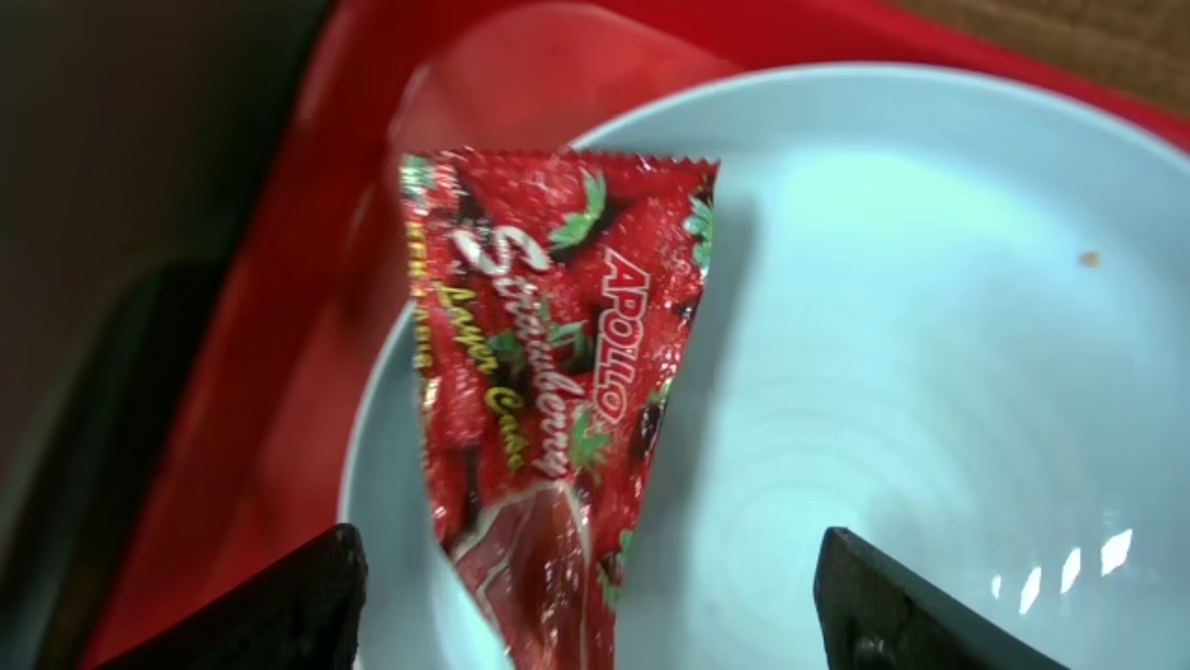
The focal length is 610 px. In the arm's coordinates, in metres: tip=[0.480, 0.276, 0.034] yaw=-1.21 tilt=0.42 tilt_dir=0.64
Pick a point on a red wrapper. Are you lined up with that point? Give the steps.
Red wrapper: at (560, 241)
Spot straight below the gripper: (601, 515)
Offset right in the image ≈ -0.008 m
Offset up in the image ≈ 0.051 m
Image right, in the arm's axes = (cos(yaw), sin(yaw)) = (cos(-1.21), sin(-1.21)) = (0.353, -0.936)
Image up, in the arm's axes = (-sin(yaw), cos(yaw)) = (0.936, 0.353)
Move = offset right · image right + offset up · image up = -0.008 · (0.353, -0.936) + 0.051 · (0.936, 0.353) = (0.045, 0.025) m
Target = tip + move = (0.480, 0.276) + (0.045, 0.025) = (0.525, 0.301) m
Distance to move = √(0.045² + 0.025²) = 0.051 m
Lined up (within 0.02 m)? 0.051 ≥ 0.02, so no
